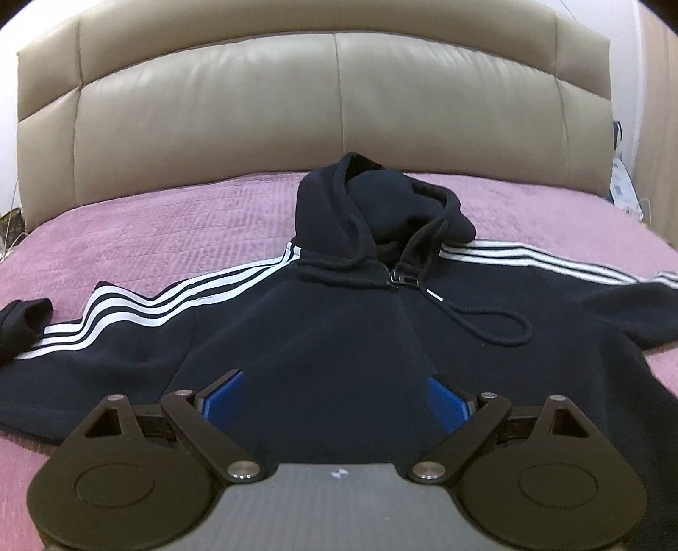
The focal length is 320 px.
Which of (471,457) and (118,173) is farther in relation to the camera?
(118,173)

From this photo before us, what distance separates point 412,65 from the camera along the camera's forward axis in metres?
0.543

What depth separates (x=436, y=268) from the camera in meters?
0.339

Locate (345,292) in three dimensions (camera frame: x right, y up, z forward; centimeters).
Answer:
(0.4, 0.1, 29.3)

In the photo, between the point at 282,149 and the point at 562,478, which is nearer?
the point at 562,478

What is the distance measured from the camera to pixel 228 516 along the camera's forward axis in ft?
0.142

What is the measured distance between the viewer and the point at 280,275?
1.030ft

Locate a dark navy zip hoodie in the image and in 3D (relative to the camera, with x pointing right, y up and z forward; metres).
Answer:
(339, 339), at (-0.001, -0.036, 0.250)

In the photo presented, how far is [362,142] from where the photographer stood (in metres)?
0.610

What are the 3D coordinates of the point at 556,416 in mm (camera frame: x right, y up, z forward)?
(66, -38, 75)

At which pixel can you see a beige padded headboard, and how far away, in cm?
(331,98), 56.1 cm

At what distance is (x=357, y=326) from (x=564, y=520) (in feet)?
0.750

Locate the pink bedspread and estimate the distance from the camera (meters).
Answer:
(170,229), 0.453 meters

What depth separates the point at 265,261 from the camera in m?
0.356

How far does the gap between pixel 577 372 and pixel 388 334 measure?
0.568 feet

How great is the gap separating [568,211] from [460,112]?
0.329m

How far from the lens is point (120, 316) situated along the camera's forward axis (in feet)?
0.769

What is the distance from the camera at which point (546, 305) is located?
0.941 ft

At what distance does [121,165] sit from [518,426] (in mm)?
801

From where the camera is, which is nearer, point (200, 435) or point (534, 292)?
point (200, 435)
